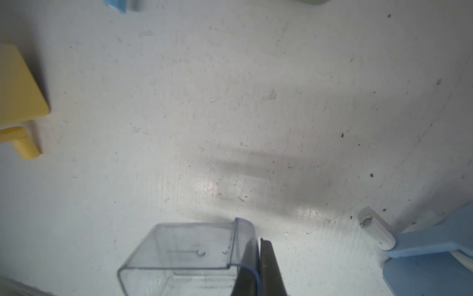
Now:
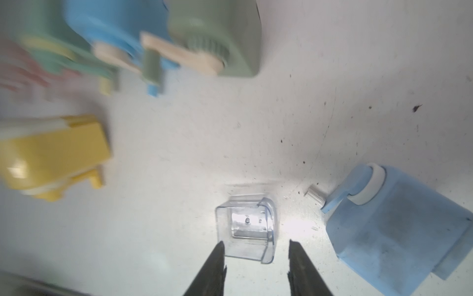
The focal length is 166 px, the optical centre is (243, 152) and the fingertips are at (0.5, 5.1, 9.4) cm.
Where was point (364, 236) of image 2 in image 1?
out of view
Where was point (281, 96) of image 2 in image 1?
[361, 57]
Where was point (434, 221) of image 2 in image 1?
out of view
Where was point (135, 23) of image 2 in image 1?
out of view
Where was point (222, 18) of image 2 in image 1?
out of view
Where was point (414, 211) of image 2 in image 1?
out of view
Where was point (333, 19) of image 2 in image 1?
out of view
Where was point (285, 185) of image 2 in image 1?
[332, 203]
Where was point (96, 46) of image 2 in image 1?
out of view
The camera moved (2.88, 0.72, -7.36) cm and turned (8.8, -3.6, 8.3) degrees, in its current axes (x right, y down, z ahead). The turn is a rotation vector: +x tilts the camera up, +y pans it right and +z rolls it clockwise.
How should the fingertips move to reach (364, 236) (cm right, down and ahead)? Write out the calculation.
Match in image 1: out of view, so can't triangulate
Depth by eye ≈ 12.1 cm
Right of the camera ≈ 8.8 cm
Down from the camera ≈ 5.7 cm
Offset = (right, down, depth) − fingertips = (8.8, 5.7, 12.1) − (0.5, 5.1, 9.4) = (8.3, 0.6, 2.7) cm
Would closing now pinch that exact spot? no
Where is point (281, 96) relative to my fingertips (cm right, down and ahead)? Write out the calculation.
Match in image 1: (361, 57)
Lens distortion: small
With the camera's turn undone = (361, 57) rotated by (-8.8, 3.6, -8.3) degrees = (354, 69)
Parallax in x = 354 − 281 = 73 px
Pixels from centre = 354 − 243 = 111 px
Depth = (focal length × move right − pixels from centre × move ahead) / parallax = (166 × 2.88 − 111 × (-7.36)) / 73 = (478.08 − (-816.96)) / 73 = 1295.04 / 73 = 17.7 cm
Right of the camera ≈ 4.1 cm
Down from the camera ≈ -5.6 cm
Offset = (right, down, depth) − fingertips = (4.1, -5.6, 17.7) − (0.5, 5.1, 9.4) = (3.6, -10.7, 8.3) cm
Would closing now pinch that exact spot? no
